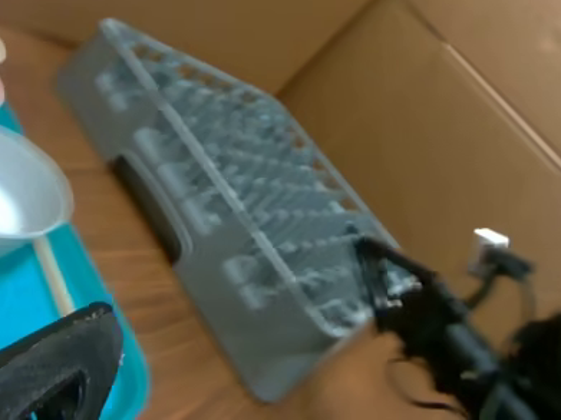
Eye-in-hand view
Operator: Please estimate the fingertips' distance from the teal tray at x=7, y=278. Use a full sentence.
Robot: From the end effector fingertips to the teal tray it is 0.353 metres.
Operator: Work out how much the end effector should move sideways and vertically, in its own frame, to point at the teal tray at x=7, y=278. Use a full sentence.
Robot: In the gripper frame, pointing the fingers straight at the teal tray at x=7, y=278 calls for a shift of 0.248 metres to the left and 0.155 metres down.
